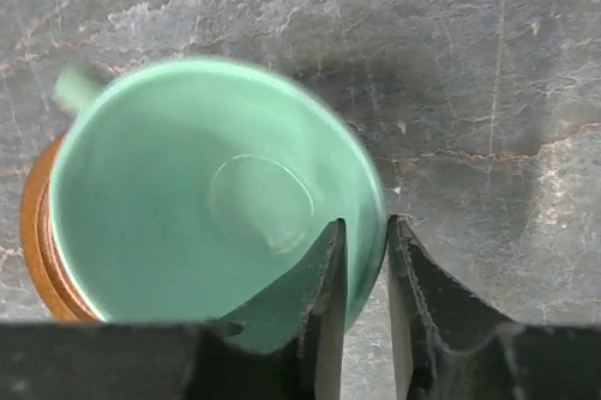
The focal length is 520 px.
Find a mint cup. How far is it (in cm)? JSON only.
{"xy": [211, 168], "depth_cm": 18.0}
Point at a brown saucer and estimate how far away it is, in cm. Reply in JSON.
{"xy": [55, 288], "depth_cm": 22.9}
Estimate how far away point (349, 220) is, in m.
0.161
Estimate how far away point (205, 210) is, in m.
0.183
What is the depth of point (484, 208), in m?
0.192
